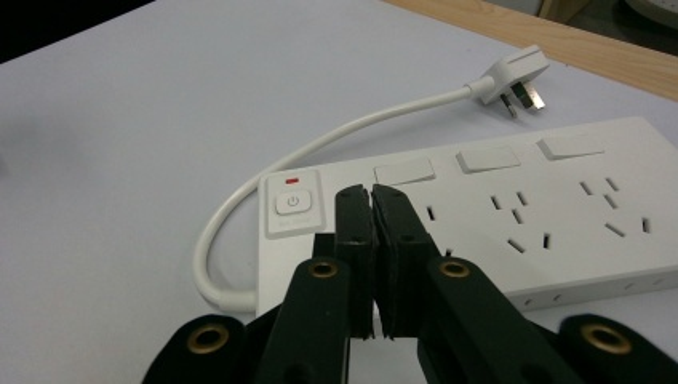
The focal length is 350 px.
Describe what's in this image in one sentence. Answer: A black two-fingered gripper is in front of a white power strip with its cord and plug, all on a pale tabletop.
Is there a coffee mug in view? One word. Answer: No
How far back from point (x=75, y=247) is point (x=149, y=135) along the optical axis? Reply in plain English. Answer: Behind point (x=75, y=247), at a greater camera distance, sits point (x=149, y=135), by 56 millimetres.
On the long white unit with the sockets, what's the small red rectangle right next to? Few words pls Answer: the power-symbol button
